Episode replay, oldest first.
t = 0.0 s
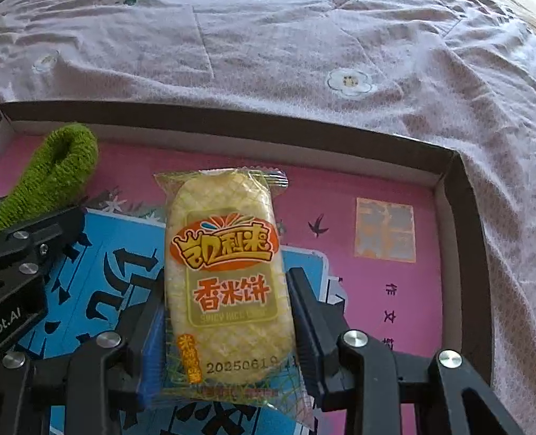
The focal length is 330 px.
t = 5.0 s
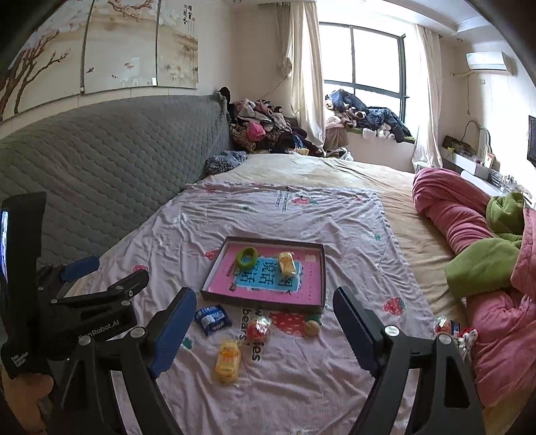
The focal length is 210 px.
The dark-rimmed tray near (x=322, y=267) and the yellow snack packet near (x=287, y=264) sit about 3.9 inches from each other.
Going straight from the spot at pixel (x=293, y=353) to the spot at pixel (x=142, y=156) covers 39.5 inches.
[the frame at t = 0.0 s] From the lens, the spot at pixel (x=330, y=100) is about 7.8 inches away.
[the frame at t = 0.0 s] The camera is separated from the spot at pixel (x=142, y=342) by 2.9 inches.
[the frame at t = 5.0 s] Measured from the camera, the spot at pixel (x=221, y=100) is 62.7 inches away.
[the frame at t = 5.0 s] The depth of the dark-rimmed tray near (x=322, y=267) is 21.9 inches.
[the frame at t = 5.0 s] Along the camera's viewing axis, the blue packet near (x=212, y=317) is 16.6 inches out.
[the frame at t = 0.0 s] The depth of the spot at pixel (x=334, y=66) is 8.6 inches.
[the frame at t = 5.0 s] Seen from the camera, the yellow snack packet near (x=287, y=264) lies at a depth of 21.7 inches.
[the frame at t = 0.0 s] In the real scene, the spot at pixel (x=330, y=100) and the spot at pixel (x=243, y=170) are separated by 4.2 inches, point to point.
